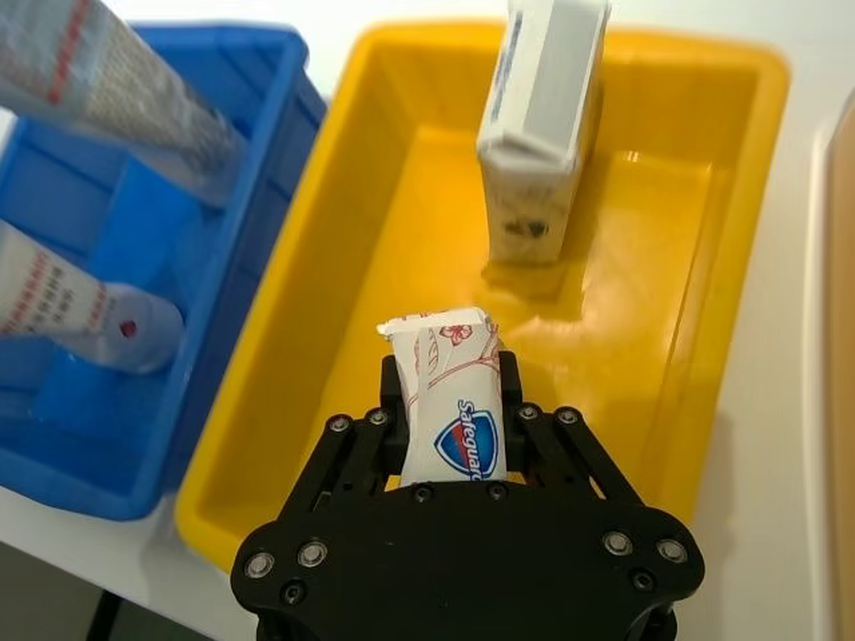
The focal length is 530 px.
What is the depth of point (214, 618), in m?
0.28
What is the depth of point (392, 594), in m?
0.10
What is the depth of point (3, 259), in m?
0.21
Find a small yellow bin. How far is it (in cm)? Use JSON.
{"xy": [274, 386], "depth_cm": 23.6}
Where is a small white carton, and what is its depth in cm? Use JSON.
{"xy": [524, 167], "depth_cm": 16.6}
